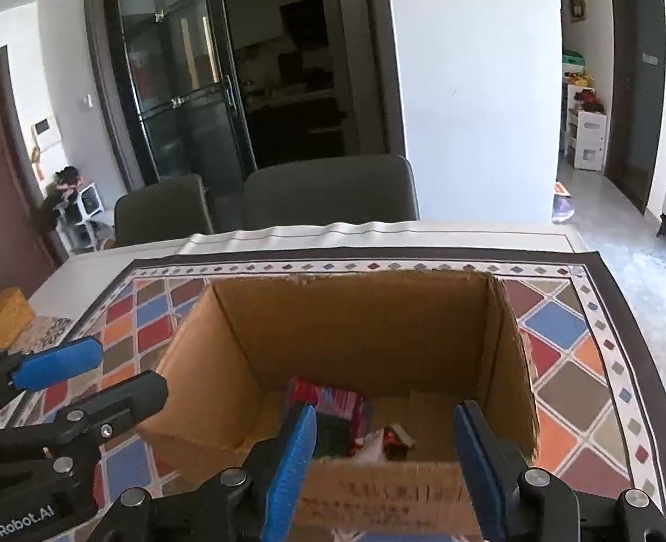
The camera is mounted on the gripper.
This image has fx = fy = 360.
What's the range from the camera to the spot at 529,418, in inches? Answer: 5.4 in
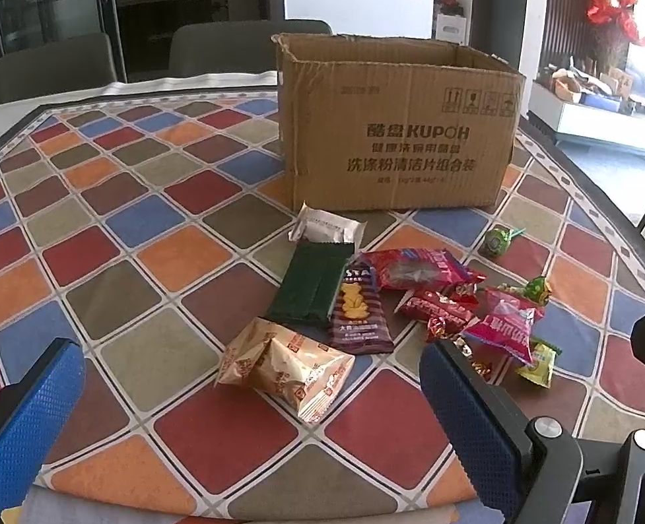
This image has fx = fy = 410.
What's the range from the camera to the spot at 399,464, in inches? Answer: 8.4 in
